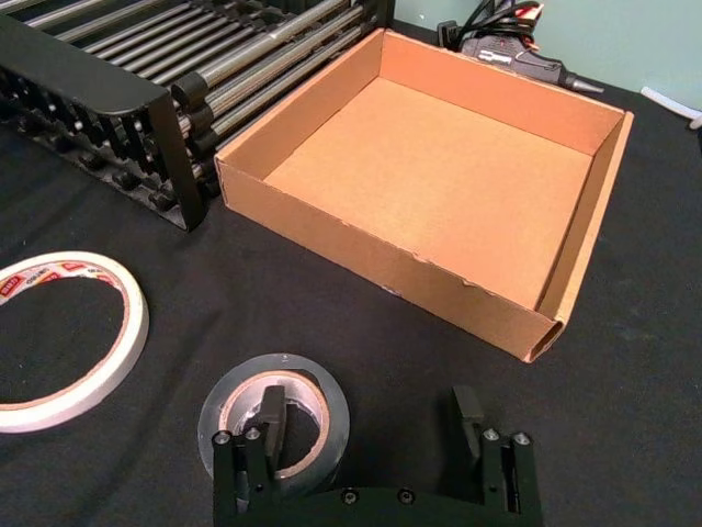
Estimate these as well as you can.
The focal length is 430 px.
Quick one: is the brown box under 0.1 m wide? (yes/no)
=> no
Pick the farther one: the white tape at pixel column 45, row 412 or the brown box.
=> the brown box
Between the white tape at pixel column 45, row 412 and the brown box at pixel column 452, row 178, how far is it in m?
=> 0.264 m
